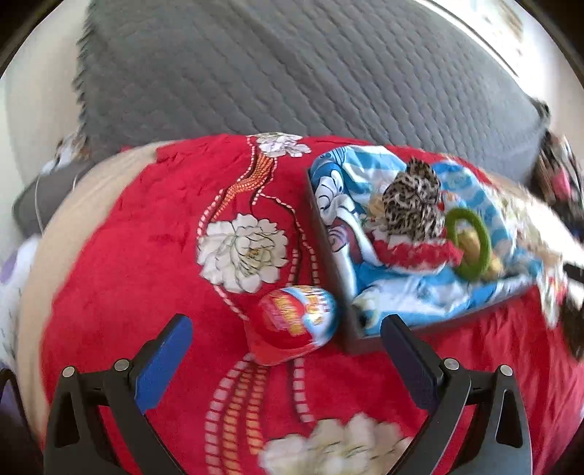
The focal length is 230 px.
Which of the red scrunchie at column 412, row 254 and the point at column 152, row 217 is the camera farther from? The more distant is the point at column 152, row 217.
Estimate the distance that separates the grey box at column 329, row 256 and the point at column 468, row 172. Looks like 12.4 inches.
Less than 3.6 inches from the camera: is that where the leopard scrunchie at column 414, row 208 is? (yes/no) no
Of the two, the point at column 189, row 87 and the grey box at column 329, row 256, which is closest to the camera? The grey box at column 329, row 256 is closer.
